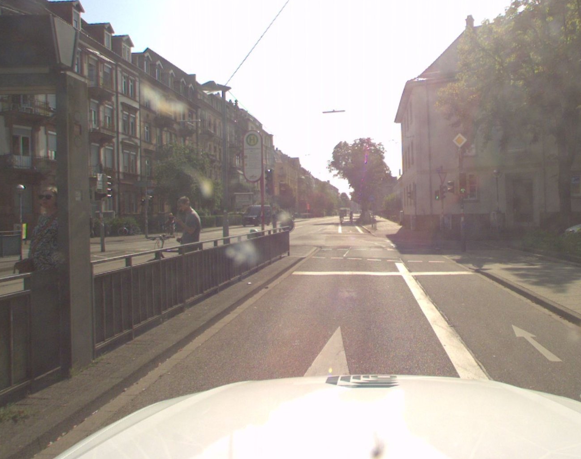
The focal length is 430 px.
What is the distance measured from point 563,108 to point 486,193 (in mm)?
7784

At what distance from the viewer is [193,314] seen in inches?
258

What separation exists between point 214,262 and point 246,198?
58251mm

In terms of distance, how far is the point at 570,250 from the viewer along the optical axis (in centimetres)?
1144

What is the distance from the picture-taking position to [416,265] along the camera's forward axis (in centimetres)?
1265

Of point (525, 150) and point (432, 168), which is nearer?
point (525, 150)

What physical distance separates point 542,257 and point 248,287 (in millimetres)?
9053

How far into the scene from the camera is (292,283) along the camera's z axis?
974 cm

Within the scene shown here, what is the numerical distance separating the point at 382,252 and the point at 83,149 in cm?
2945

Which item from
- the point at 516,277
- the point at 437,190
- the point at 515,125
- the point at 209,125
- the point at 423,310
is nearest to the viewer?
the point at 423,310

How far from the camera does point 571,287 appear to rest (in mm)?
7351

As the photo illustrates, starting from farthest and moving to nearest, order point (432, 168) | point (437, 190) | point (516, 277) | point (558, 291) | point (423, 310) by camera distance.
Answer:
1. point (432, 168)
2. point (437, 190)
3. point (516, 277)
4. point (558, 291)
5. point (423, 310)

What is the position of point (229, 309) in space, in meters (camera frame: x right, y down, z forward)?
(-0.89, 1.22, 7.01)

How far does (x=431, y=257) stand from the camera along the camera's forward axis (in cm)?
1449

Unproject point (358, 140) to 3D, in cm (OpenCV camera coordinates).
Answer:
(1128, -1422, 6865)

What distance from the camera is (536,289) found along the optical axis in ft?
24.7

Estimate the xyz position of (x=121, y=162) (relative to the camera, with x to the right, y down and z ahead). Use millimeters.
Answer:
(-15073, -6079, 42360)

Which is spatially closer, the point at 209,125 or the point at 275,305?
the point at 275,305

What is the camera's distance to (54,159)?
113ft

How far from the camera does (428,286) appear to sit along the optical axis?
907 cm

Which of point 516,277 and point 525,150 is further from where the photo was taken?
point 525,150

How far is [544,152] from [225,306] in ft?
81.4

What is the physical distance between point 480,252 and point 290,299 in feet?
34.0
